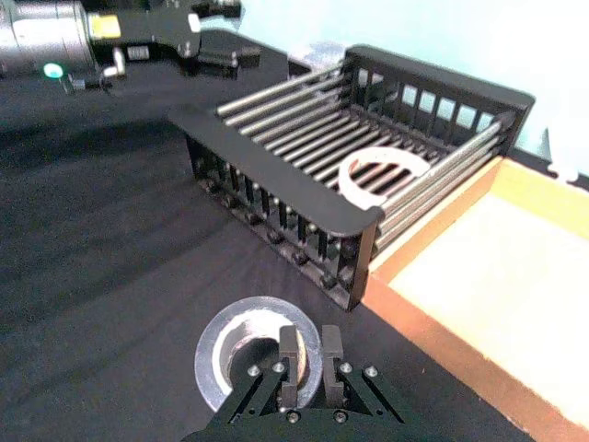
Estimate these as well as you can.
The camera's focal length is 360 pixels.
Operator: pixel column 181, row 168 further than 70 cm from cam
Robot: No
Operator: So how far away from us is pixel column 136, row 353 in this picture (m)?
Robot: 0.246 m
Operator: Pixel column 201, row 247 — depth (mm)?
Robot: 319 mm
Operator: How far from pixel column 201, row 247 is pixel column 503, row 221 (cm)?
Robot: 27.7 cm
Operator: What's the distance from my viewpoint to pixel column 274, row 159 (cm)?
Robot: 25.9 cm
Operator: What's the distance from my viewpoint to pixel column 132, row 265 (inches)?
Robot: 12.0 in
